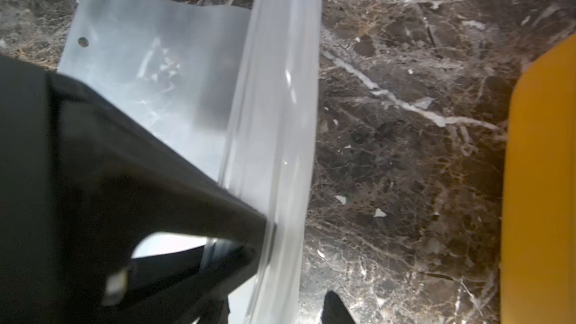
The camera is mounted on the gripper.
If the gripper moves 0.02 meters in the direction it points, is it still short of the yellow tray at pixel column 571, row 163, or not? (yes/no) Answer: yes
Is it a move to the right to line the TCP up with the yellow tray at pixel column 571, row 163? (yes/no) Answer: yes
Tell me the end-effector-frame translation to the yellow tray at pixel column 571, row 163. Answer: right: 0.140 meters; up: 0.032 meters; forward: 0.044 meters
